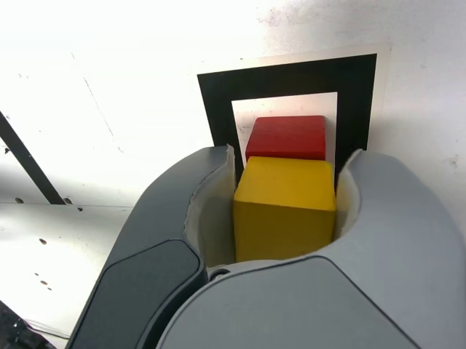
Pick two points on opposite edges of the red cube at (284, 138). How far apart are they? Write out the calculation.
Physical size: about 4.0 cm
Edge pixels: (249, 138), (325, 138)
Apparent size = 325 - 249 = 76 px
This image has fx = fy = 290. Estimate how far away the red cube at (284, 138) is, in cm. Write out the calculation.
Distance from the camera = focal length * physical size / apparent size = 290 * 4.0 / 76 = 15.3 cm
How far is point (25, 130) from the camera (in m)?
0.229
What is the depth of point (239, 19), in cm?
14.6
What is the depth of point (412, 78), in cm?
14.5
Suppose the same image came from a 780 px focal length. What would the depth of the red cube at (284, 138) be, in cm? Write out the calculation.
Distance from the camera = focal length * physical size / apparent size = 780 * 4.0 / 76 = 41.1 cm
